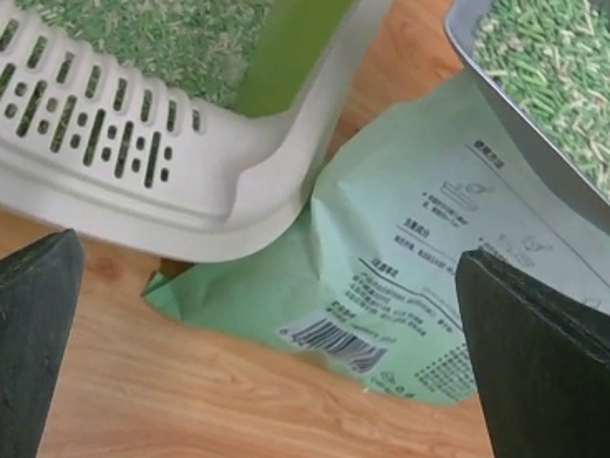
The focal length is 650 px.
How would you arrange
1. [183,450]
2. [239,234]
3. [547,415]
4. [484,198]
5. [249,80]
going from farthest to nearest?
[249,80]
[183,450]
[484,198]
[239,234]
[547,415]

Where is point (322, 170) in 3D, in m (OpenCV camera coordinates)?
(0.008, -0.029, 0.320)

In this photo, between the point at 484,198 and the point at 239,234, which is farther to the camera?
the point at 484,198

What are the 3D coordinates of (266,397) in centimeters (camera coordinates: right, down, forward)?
(-2.4, 10.1, 39.7)

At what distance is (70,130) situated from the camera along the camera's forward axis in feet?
0.79

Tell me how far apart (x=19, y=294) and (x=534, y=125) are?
14.9 cm

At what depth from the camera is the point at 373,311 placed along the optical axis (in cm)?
33.9

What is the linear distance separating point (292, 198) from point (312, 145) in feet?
0.09

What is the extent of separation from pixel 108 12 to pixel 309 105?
11.4cm

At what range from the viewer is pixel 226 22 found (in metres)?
0.38

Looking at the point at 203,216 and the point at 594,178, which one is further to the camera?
the point at 203,216

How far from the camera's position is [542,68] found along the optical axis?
20.5cm

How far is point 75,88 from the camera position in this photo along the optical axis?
0.25 metres

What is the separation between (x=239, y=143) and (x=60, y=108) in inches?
3.20

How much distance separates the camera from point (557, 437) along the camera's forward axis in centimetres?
10.2

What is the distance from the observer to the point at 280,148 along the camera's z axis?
28.9cm

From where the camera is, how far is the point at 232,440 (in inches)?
14.99

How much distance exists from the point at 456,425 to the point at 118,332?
281 millimetres

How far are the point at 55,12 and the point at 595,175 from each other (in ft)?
0.81

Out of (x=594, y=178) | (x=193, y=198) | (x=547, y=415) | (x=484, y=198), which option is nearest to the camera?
(x=547, y=415)

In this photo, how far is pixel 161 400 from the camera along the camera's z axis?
355 mm

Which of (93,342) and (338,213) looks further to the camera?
(93,342)

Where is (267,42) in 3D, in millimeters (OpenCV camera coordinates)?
(-24, -117, 399)
